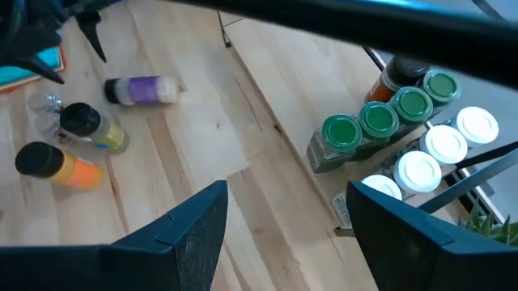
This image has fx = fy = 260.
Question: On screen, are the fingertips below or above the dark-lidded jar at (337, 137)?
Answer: below

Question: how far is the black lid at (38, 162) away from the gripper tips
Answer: 359 millimetres

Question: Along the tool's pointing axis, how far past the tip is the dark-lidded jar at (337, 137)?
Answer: 176 millimetres

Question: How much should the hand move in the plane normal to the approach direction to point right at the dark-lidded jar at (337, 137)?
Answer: right: 70 millimetres, down: 36 millimetres

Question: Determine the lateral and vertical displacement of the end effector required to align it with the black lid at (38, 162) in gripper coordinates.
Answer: left: 291 millimetres, down: 75 millimetres

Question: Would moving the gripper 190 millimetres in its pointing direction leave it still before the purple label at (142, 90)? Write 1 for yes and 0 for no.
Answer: 1

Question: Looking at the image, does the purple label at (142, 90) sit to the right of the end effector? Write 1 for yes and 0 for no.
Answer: 0

